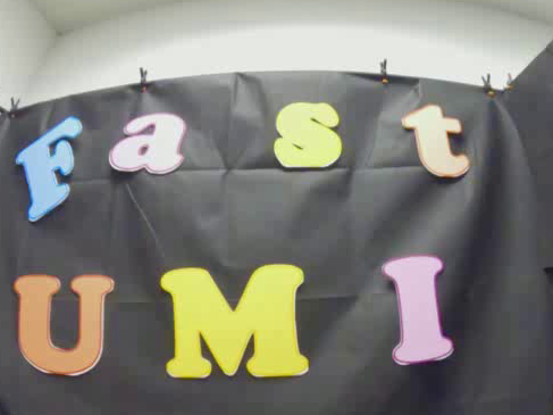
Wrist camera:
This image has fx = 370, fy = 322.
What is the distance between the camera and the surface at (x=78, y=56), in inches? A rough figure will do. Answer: 53
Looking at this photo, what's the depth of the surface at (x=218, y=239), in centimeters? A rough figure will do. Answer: 92
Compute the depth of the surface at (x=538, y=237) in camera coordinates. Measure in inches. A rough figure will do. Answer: 33
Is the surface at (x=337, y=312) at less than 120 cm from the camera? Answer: Yep.
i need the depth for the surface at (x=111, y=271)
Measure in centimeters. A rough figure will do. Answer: 88
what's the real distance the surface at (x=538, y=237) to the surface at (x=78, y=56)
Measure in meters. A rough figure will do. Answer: 1.94
